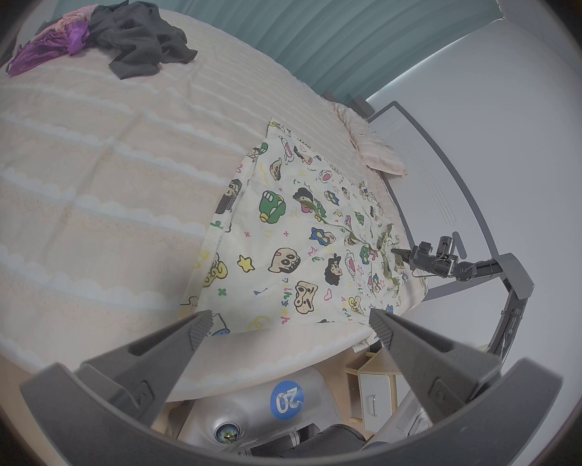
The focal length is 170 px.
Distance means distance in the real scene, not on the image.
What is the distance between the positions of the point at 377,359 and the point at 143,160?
1.203m

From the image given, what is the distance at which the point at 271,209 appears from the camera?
0.249 metres

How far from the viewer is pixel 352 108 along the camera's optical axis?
4.446ft

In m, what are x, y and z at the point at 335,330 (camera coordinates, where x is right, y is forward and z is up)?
(0.071, 0.241, -0.155)

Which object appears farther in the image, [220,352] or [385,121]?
[385,121]

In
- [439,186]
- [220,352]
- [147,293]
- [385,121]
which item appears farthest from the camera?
[385,121]

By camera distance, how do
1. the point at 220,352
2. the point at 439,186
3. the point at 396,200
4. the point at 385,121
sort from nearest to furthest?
the point at 220,352 < the point at 439,186 < the point at 396,200 < the point at 385,121

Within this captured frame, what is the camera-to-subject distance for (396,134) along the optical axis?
105.0cm

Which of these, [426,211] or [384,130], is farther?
[384,130]

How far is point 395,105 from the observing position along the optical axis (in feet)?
3.517

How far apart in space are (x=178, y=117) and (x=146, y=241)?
200mm

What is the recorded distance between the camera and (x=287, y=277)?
0.218 m

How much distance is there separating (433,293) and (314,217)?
916 millimetres

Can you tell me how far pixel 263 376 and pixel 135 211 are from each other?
0.220 metres

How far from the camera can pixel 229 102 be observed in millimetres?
292

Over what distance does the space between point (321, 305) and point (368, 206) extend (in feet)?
1.405

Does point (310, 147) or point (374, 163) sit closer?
point (310, 147)

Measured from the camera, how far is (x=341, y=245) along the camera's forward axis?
1.079ft

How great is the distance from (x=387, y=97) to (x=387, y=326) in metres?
1.890

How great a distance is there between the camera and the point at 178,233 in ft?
0.497

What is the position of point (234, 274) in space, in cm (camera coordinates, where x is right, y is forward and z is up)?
(-6.1, 17.6, -4.6)

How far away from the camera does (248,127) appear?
0.297 m

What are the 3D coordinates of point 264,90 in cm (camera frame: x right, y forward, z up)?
(-8.5, 43.7, 45.5)
